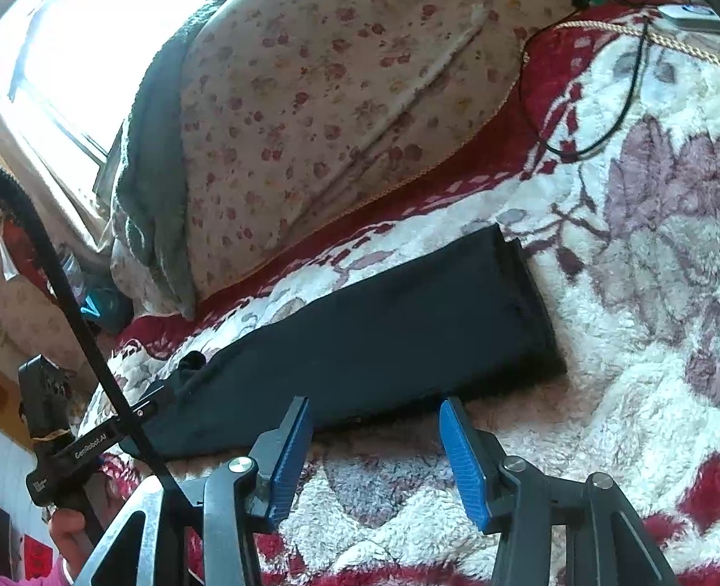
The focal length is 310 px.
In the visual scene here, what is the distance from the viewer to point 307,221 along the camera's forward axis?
0.492m

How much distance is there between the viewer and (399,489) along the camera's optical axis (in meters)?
0.130

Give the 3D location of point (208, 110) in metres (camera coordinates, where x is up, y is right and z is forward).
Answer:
(0.374, -0.304, 0.487)

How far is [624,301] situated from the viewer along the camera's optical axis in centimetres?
11.8

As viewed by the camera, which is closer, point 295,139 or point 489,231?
point 489,231

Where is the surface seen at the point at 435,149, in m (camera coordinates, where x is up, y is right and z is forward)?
(0.197, 0.099, 0.378)

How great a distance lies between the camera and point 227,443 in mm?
212

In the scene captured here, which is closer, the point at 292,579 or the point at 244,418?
the point at 292,579

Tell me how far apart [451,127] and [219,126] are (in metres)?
0.437

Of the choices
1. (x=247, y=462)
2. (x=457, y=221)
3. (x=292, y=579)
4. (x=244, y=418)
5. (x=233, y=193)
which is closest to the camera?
(x=247, y=462)

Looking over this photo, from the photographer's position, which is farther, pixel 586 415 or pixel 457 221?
pixel 457 221

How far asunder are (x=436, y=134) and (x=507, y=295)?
317 mm

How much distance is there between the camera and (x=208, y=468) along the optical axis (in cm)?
23.6

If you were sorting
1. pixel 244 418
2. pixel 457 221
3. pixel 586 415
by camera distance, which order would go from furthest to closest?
pixel 457 221 > pixel 244 418 > pixel 586 415

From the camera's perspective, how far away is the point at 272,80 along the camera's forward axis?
0.431 meters

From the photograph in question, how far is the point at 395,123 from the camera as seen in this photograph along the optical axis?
0.377 metres

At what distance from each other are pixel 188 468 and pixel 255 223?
0.419 m

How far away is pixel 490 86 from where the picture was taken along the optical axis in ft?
1.007

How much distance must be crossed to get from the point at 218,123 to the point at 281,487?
63.7 centimetres

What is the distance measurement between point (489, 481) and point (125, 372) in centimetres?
90.6

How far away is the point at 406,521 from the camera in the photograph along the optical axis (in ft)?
0.382

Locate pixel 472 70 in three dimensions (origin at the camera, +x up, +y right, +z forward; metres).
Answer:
(0.296, 0.140, 0.306)

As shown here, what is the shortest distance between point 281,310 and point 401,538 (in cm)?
25.6
